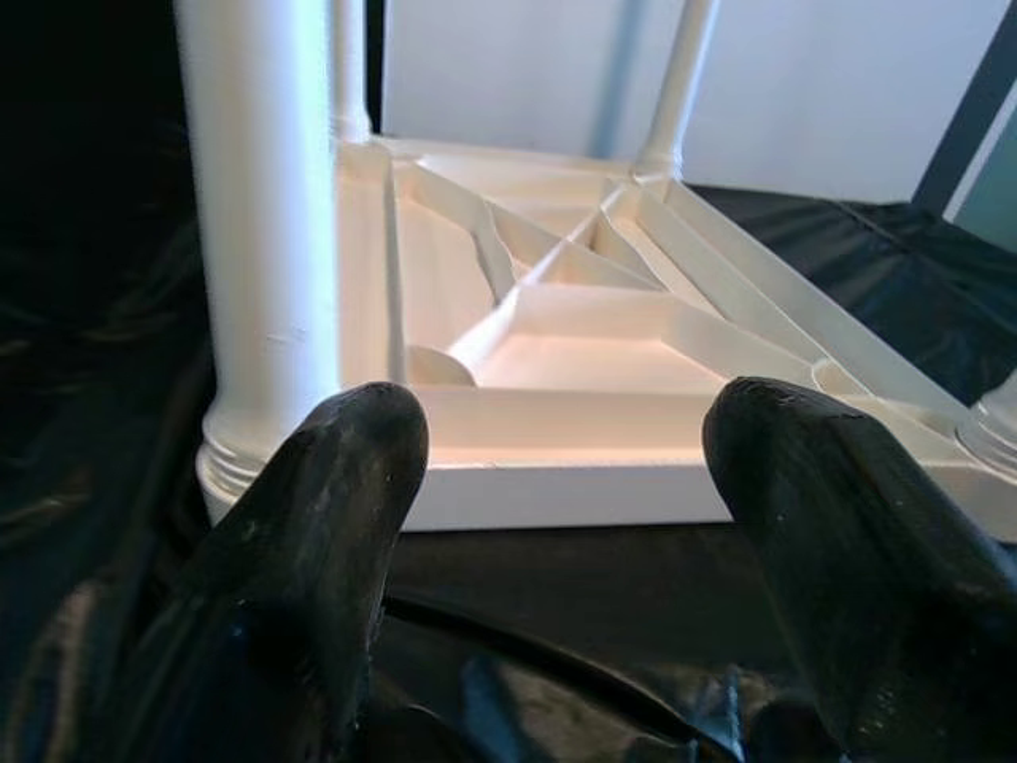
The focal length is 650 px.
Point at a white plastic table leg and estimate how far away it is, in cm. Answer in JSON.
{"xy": [256, 54], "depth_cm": 15.1}
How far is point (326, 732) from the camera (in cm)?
6.4
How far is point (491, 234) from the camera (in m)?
0.497
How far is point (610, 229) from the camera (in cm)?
51.3
